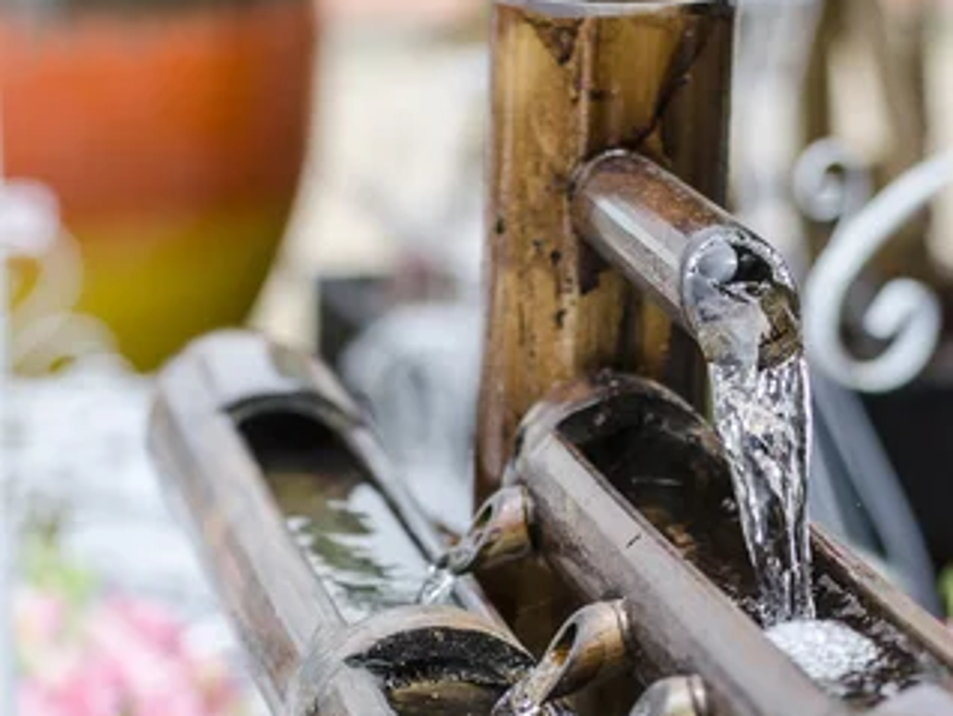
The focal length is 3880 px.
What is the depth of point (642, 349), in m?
1.719
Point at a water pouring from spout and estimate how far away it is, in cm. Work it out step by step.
Pixel: (759, 408)
Opposite edges: (726, 235), (792, 618)
Size in the image = √((792 - 726)² + (618 - 235)²) = 389 px
True size ≈ 14.8 cm
Distance = focal length × true size / size in the image = 3880 × 14.8 / 389 = 147.6 cm
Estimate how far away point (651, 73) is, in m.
1.633
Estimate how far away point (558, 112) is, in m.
1.647
